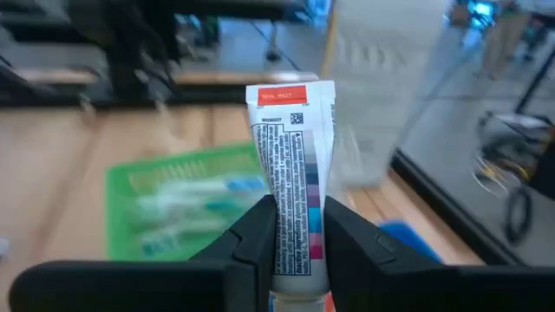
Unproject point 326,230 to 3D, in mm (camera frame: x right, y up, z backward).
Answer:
(16, -23, -90)

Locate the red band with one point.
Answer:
(282, 95)

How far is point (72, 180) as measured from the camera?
30.2cm

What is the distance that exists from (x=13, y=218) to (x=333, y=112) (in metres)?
0.309

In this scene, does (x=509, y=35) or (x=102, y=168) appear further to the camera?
(x=509, y=35)

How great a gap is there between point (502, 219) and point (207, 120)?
1.836m

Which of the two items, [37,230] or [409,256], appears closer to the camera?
[409,256]

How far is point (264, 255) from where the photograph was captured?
6.9 centimetres

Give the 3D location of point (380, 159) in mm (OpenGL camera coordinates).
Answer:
(120, -2, -320)

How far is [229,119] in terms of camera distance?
1.504 ft

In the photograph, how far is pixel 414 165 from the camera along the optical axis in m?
0.360

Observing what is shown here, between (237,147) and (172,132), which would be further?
(172,132)

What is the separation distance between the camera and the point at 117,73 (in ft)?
1.414

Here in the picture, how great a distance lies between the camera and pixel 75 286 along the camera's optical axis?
33 mm

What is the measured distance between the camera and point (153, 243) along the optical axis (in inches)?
8.83

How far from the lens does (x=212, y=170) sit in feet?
0.921

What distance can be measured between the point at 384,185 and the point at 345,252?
0.990ft

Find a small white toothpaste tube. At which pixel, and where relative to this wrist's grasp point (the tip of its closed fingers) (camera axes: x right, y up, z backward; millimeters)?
[291, 173], offset (-5, 13, 16)

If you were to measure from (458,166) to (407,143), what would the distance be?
394 millimetres
